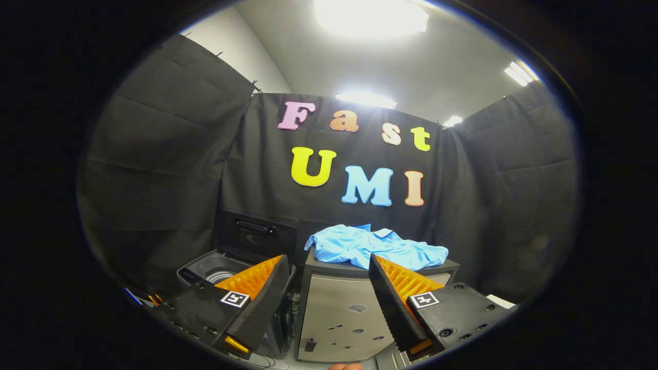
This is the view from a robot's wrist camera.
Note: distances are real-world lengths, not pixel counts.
The segment joining the spot at 391,271 and the spot at 275,221 has a length of 1101 millimeters.
The segment joining the spot at 349,270 and the spot at 323,274 has a length of 58 millimeters.
The segment joining the spot at 450,156 and the spot at 252,168 has a length of 1572 millimeters.
